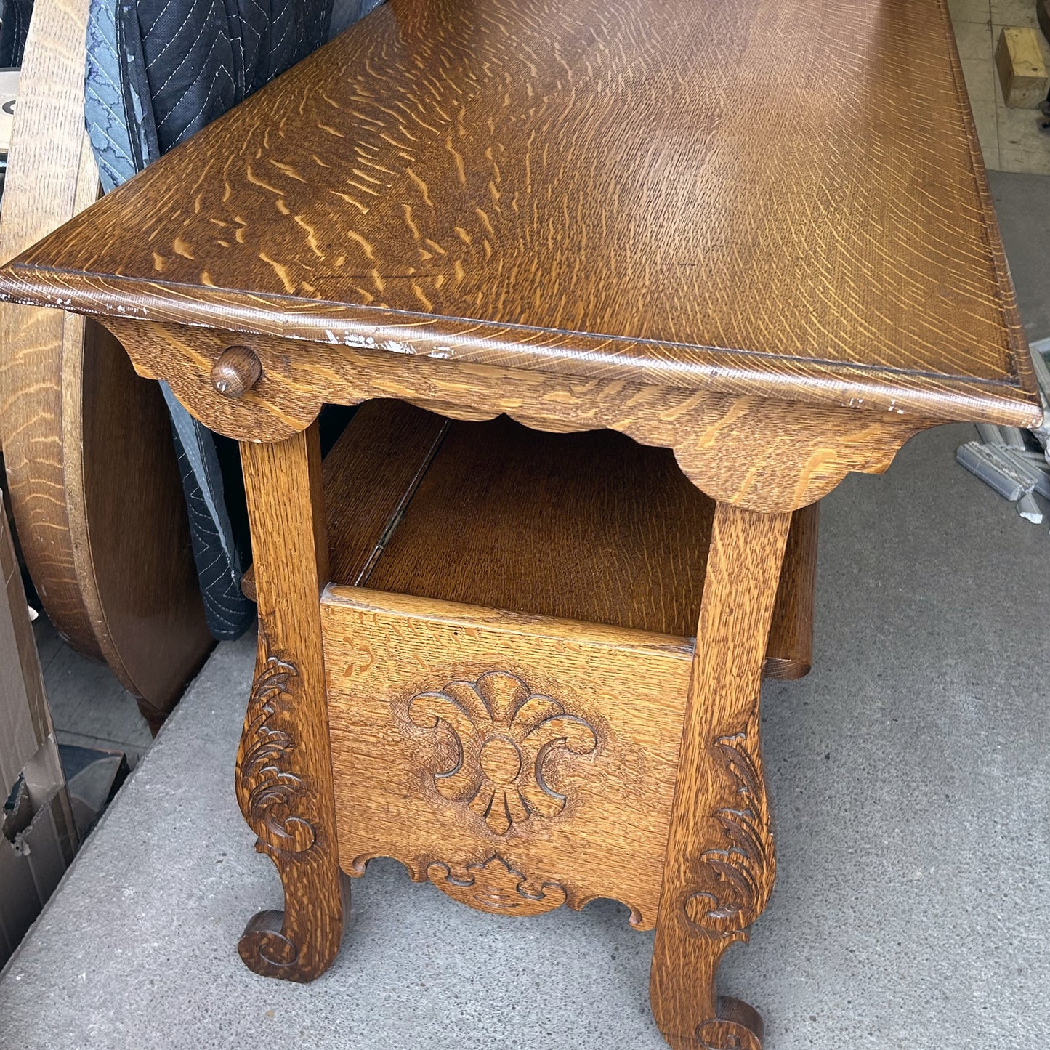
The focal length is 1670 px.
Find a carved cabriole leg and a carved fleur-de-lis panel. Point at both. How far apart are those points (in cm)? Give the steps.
Carved cabriole leg: at (288, 714), depth: about 150.0 cm
Carved fleur-de-lis panel: at (500, 747), depth: about 147.9 cm
Difference across the image: about 19.2 cm
Depth difference = 150.0 - 147.9 = 2.1 cm
Distance = sqrt(difference across the image^2 + depth difference^2) = sqrt(19.2^2 + 2.1^2) = 19.3 cm
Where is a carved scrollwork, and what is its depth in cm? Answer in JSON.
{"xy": [741, 851], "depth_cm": 145.1}
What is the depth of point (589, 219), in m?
1.344
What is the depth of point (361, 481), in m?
1.642
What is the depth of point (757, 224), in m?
1.354
